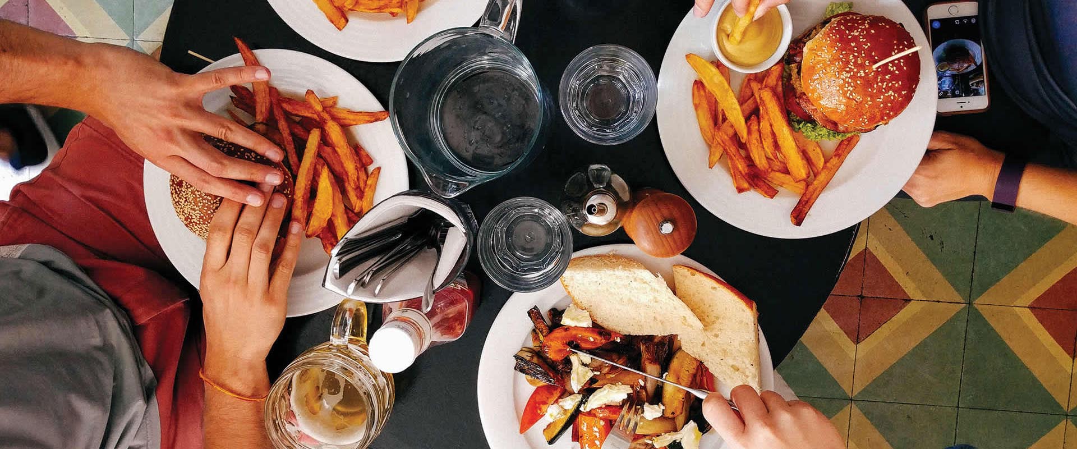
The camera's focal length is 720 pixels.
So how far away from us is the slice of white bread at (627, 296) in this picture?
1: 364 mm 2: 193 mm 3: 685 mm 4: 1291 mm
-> 3
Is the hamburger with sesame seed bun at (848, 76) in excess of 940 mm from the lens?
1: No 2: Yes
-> 1
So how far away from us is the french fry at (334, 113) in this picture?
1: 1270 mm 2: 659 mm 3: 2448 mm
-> 2
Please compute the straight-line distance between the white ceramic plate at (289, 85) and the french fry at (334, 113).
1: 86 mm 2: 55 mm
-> 2
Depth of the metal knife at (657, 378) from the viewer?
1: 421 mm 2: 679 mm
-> 2
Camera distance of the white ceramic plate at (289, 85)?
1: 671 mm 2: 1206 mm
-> 1
